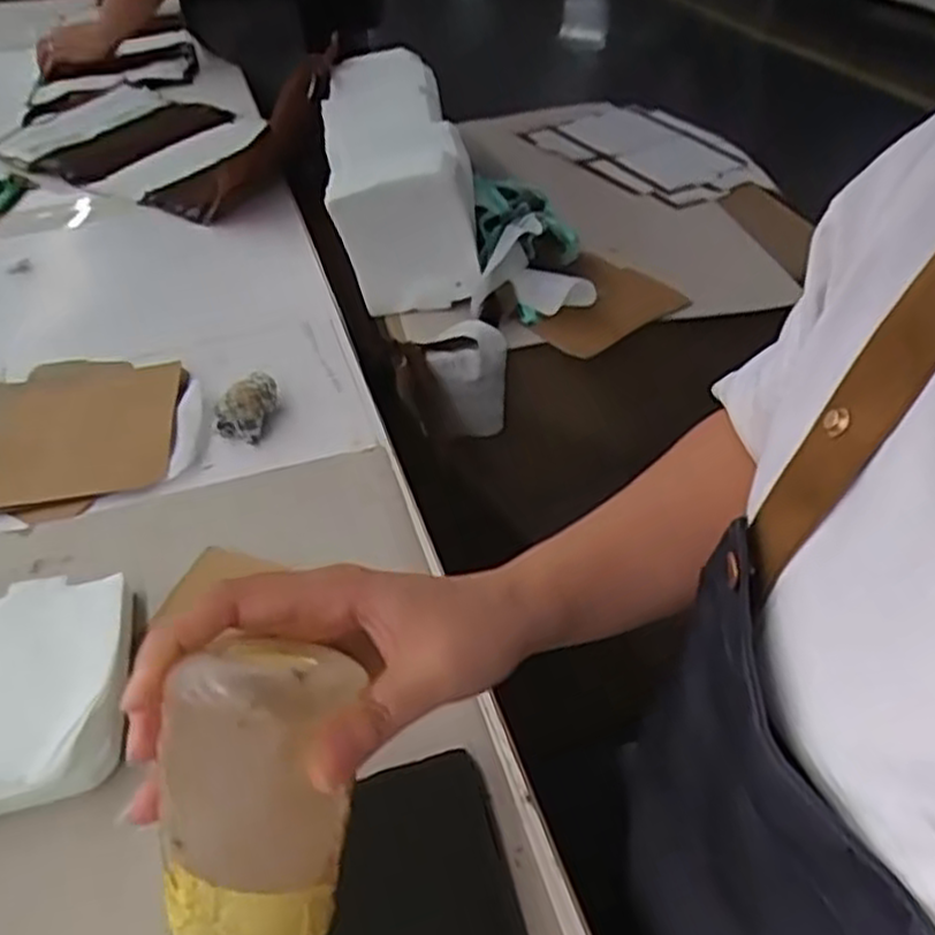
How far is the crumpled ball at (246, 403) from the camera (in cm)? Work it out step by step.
Edge pixels: (253, 372), (253, 444)
Real size ≈ 5.2 cm
Apparent size = 444 - 372 = 72 px
Focal length ≈ 840 px
Distance from the camera = focal length * real size / apparent size = 840 * 5.2 / 72 = 60.7 cm
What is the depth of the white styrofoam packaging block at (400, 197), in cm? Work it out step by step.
Edge pixels: (383, 50), (412, 311)
Real size ≈ 26.3 cm
Apparent size = sqrt((412 - 383)^2 + (311 - 50)^2) = 263 px
Distance from the camera = focal length * real size / apparent size = 840 * 26.3 / 263 = 84.0 cm
